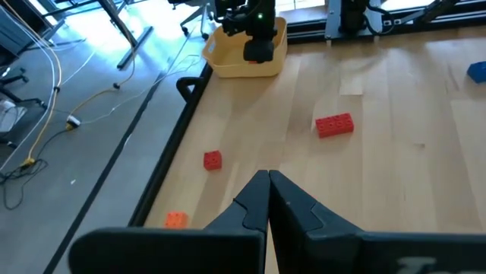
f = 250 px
From the camera's view, to reach the small red block at [336, 125], which way must the small orange block at [176, 220] travel horizontally? Format: JSON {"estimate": "right"}
Is the small red block at [336, 125] broader than 7 centimeters? Format: JSON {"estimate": false}
To land on the small red block at [336, 125], should the small orange block at [176, 220] move up or down on screen? Format: JSON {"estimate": "up"}
